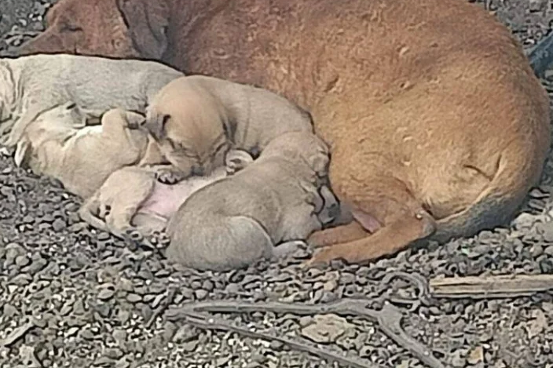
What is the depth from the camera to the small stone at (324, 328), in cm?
365.8
